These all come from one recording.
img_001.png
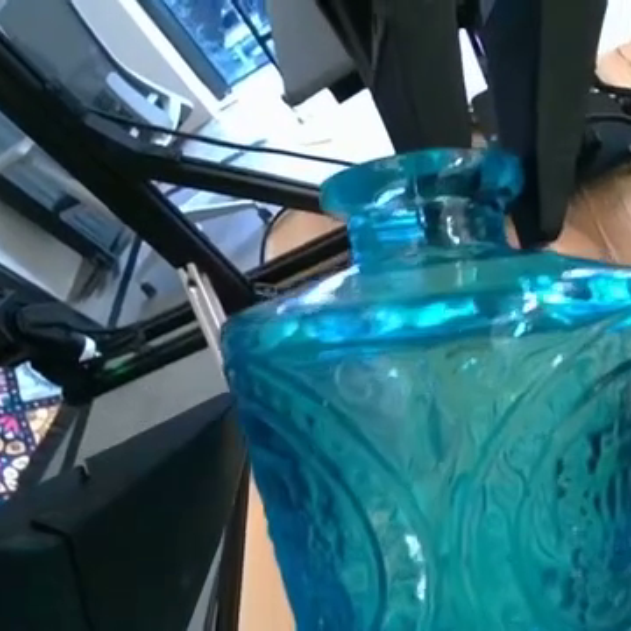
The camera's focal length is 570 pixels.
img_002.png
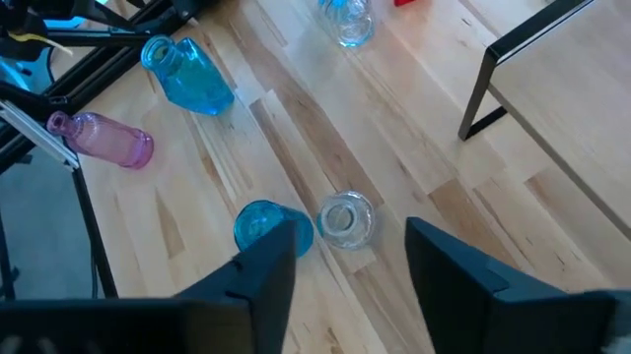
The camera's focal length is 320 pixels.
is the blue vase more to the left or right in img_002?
left
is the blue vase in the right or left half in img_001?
right
